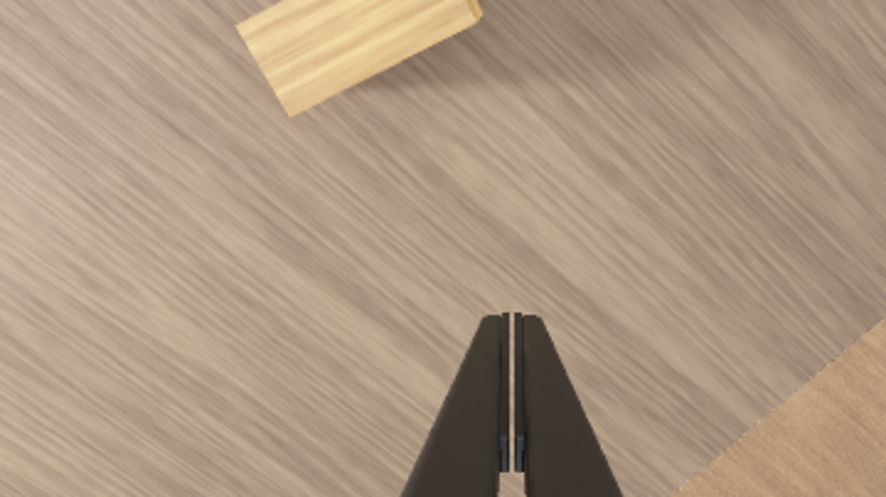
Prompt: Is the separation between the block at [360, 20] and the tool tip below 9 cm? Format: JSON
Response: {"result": false}

